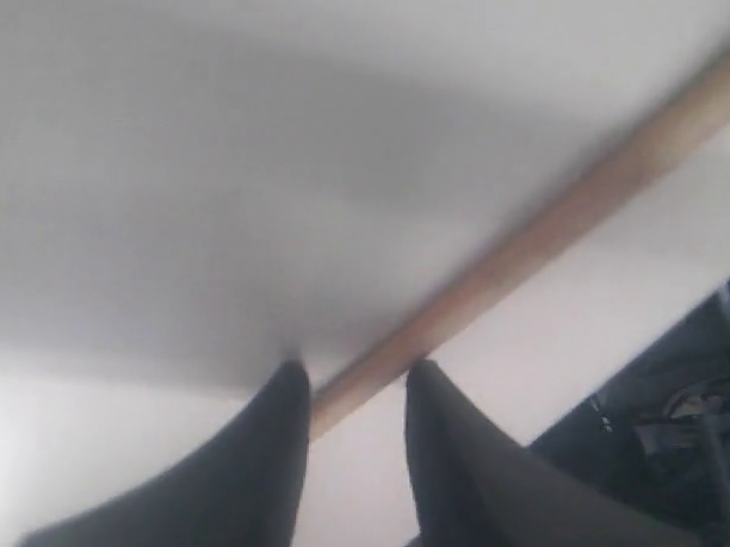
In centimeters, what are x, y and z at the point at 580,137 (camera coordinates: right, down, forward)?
(3.3, -2.1, 9.0)

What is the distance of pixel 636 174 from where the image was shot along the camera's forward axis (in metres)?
0.096

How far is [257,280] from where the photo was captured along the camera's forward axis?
10.1cm

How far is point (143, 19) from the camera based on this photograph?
70 mm

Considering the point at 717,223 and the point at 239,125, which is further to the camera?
the point at 717,223

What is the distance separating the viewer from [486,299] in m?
0.111

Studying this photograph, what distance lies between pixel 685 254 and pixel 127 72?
0.315ft

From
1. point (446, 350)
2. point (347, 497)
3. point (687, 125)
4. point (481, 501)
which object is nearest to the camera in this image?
point (481, 501)

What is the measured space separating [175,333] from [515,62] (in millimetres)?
73

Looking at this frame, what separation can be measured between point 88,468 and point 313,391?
0.054 meters

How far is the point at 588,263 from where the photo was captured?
0.352 ft

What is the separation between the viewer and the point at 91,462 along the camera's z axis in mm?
130

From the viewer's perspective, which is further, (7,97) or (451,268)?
(451,268)

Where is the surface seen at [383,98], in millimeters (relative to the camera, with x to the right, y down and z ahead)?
(3, -24, 81)

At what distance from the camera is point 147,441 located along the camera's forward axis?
128 millimetres

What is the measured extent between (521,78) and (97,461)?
0.116 metres

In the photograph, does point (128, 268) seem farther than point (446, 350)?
No

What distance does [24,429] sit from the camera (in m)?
0.118

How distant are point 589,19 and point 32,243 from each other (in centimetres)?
8.6

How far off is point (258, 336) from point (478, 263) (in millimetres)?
43

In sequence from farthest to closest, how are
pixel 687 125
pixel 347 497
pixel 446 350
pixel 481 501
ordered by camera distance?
pixel 347 497, pixel 446 350, pixel 687 125, pixel 481 501

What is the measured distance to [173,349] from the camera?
0.110 meters

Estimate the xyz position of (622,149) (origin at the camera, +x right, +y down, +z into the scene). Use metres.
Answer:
(0.040, -0.019, 0.092)
